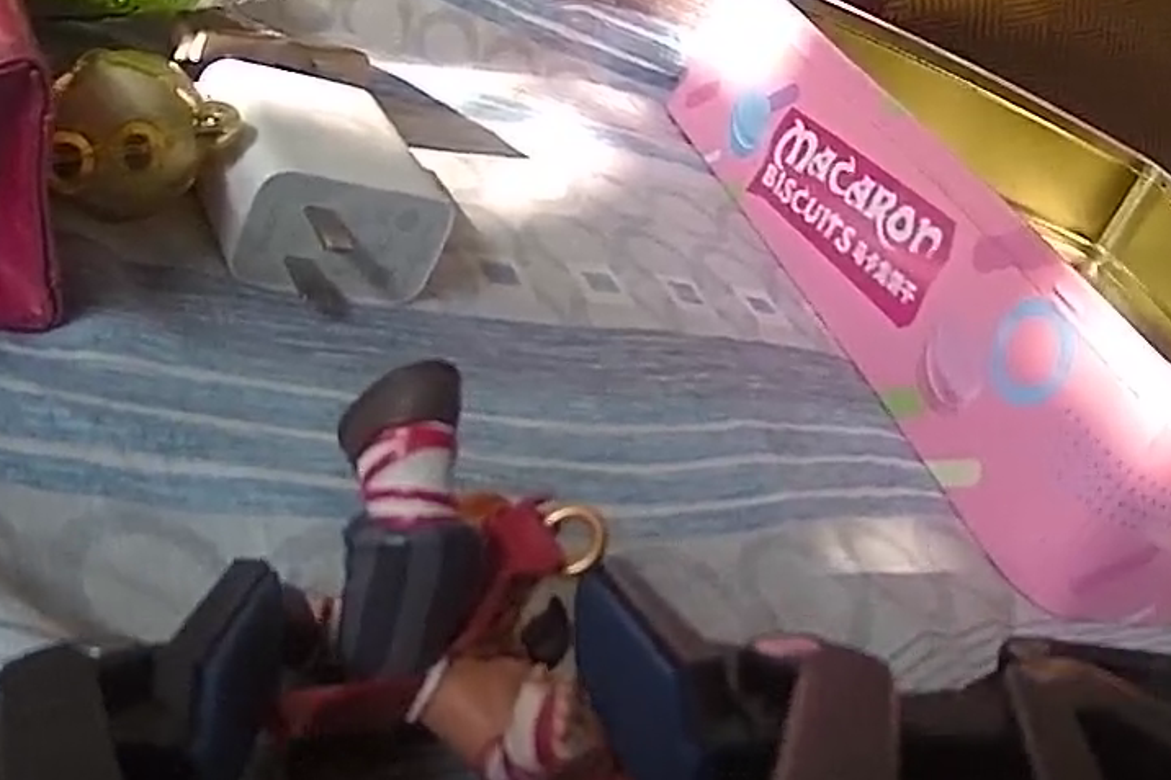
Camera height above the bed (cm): 13.0
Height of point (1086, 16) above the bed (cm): 12.9
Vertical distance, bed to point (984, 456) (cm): 1.7
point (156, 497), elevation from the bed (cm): 0.0
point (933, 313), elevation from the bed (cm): 3.2
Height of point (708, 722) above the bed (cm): 6.2
